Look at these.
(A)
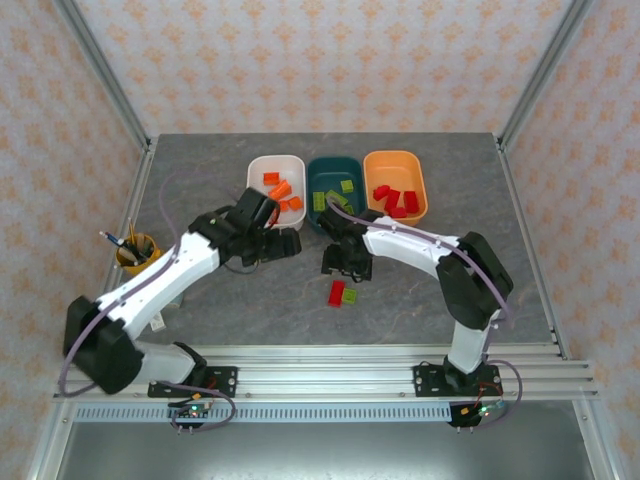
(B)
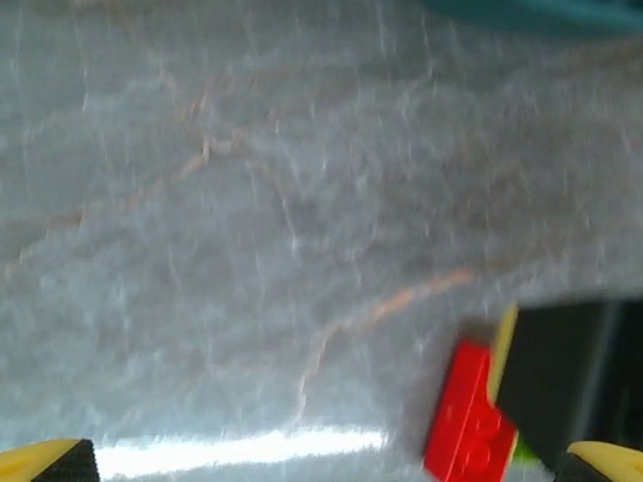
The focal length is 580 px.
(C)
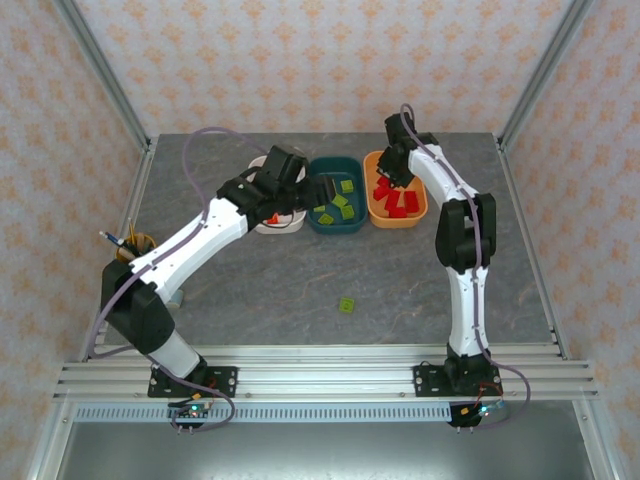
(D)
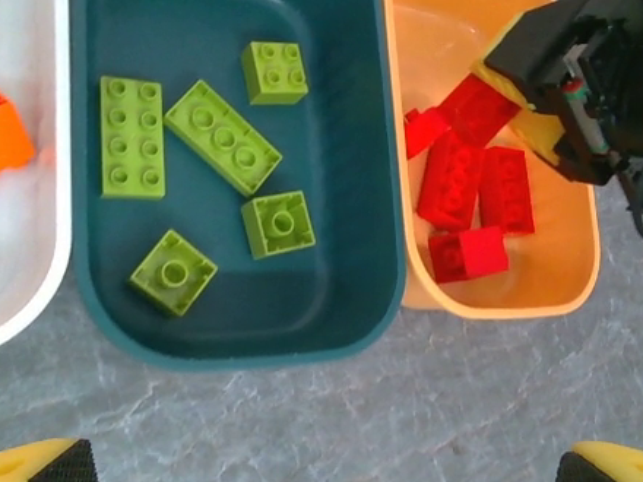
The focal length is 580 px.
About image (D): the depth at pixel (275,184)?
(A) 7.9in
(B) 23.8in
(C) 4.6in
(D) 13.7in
D
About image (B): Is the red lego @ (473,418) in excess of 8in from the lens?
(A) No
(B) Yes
B
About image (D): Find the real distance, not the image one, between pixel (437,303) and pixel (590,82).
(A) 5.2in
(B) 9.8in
A
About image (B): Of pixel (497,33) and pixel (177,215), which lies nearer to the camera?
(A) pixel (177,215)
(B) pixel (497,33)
A
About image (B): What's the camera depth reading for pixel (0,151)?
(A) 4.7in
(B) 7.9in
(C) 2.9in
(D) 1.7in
B
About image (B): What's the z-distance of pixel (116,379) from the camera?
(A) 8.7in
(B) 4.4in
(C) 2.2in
A
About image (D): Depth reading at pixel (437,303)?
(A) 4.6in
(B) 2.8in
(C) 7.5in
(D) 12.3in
D
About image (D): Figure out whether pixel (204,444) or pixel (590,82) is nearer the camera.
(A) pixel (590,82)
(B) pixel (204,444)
A
